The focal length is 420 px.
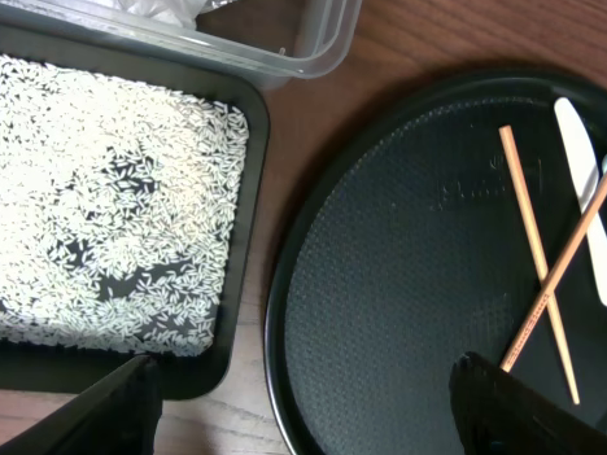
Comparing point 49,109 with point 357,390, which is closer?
point 49,109

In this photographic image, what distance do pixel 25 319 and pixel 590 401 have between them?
0.432 metres

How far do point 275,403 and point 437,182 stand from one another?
0.617 ft

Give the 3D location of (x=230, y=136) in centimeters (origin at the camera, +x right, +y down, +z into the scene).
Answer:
(-4.6, -5.7, 26.4)

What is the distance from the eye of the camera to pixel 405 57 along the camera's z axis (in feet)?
0.933

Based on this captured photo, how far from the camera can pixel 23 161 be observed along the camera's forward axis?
0.244 metres

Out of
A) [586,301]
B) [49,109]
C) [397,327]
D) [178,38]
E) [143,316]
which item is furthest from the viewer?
[586,301]

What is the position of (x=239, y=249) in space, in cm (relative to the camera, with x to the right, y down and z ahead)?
(-4.1, 1.4, 27.4)

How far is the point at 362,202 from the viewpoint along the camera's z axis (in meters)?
0.286

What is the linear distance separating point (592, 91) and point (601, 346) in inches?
8.13

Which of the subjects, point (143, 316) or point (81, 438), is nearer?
point (81, 438)

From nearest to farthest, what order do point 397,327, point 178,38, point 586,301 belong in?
point 178,38, point 397,327, point 586,301

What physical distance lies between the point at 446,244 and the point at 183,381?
20.3 centimetres

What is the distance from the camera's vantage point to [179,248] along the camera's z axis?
26.8 centimetres

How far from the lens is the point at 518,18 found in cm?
29.6

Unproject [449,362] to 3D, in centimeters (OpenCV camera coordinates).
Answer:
(11.1, 10.2, 31.8)

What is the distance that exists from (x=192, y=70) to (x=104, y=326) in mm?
167

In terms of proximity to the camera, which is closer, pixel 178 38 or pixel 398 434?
pixel 178 38

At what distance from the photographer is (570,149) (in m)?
0.308

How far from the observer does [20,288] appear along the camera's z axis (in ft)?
0.829

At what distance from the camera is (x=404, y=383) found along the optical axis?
0.312m

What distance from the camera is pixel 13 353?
0.254 m

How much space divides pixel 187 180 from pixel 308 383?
16.1 centimetres
